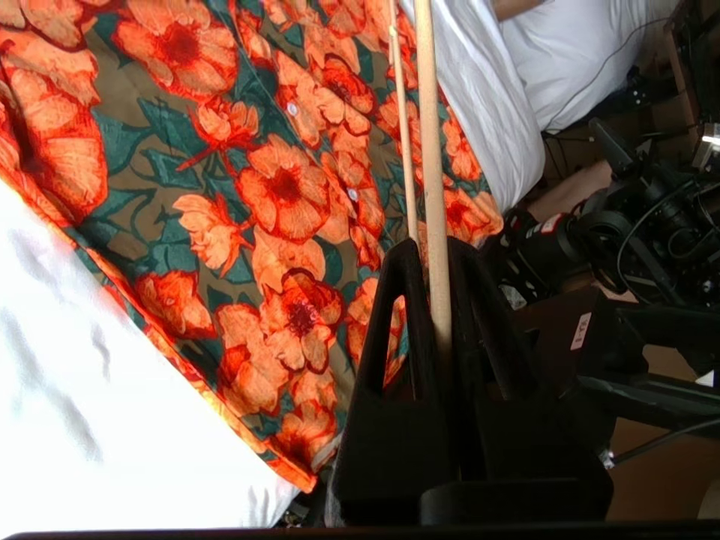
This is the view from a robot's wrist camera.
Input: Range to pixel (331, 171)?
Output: Roughly 51.1 cm from the viewpoint.
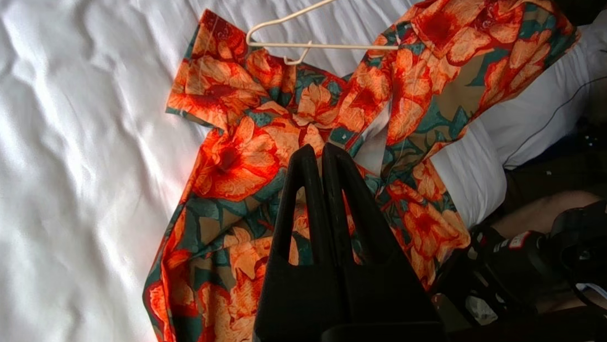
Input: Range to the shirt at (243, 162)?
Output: Roughly 34.8 cm from the viewpoint.
